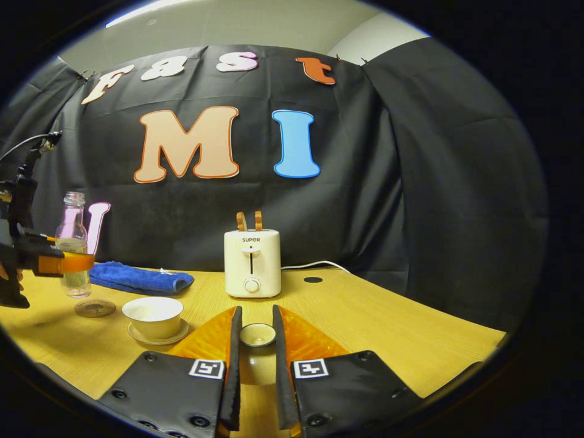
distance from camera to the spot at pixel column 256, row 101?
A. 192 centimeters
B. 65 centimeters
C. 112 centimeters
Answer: B.
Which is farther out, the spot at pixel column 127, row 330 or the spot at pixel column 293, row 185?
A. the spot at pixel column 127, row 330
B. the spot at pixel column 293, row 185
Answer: B.
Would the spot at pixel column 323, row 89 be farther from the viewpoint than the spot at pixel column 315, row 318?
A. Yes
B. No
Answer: A.
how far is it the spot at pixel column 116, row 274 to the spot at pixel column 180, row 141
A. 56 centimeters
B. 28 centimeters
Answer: A.
